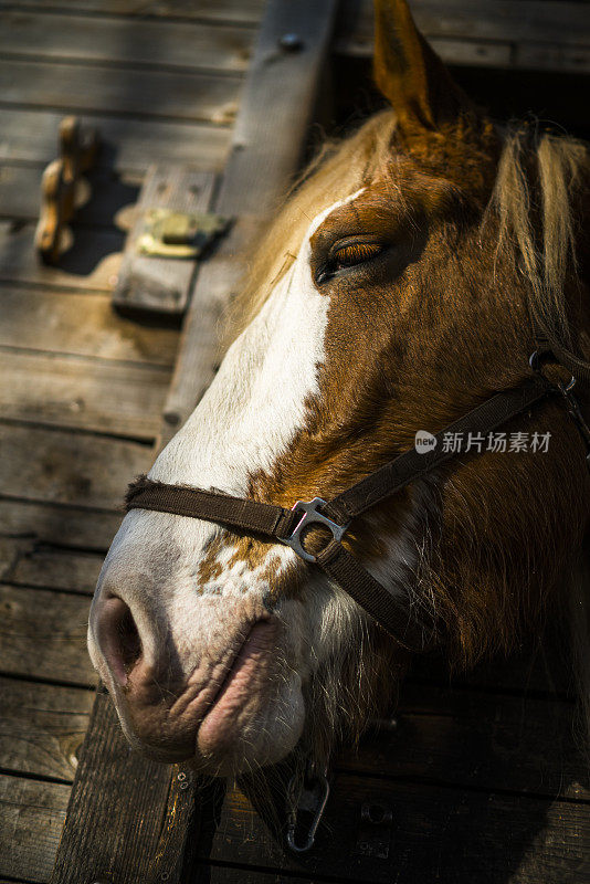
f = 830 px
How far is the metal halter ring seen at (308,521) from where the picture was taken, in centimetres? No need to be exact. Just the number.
81

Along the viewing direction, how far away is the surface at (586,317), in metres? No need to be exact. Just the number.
0.91

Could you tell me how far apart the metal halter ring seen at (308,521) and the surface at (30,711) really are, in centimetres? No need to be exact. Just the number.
50

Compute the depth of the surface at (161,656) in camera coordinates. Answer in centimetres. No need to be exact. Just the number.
78

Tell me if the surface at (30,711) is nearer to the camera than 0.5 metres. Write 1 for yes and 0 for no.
0

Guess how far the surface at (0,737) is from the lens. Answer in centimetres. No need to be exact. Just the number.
103

